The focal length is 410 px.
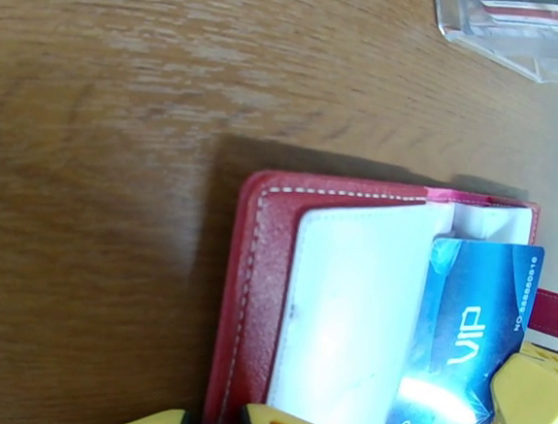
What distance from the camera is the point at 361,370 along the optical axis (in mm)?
99

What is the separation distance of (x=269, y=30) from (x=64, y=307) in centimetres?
6.4

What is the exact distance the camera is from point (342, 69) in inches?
3.35

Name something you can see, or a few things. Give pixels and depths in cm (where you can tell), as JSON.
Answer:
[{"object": "clear plastic slotted rack", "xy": [529, 22]}, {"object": "blue credit card", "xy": [472, 324], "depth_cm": 11.2}]

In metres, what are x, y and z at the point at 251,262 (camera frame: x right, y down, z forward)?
(-0.005, 0.010, 0.079)

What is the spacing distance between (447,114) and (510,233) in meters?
0.05

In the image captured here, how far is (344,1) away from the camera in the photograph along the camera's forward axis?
82mm

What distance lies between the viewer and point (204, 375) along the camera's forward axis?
0.08 meters

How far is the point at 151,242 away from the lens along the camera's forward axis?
0.07 metres

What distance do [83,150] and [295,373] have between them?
0.07m

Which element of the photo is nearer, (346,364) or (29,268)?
(29,268)

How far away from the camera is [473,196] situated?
114 mm

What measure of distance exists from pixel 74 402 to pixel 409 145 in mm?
98

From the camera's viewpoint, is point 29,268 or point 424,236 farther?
point 424,236

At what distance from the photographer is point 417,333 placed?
4.16 inches

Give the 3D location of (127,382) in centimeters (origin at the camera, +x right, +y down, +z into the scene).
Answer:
(-3.0, 3.5, 7.3)

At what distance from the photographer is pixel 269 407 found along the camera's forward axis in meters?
0.09
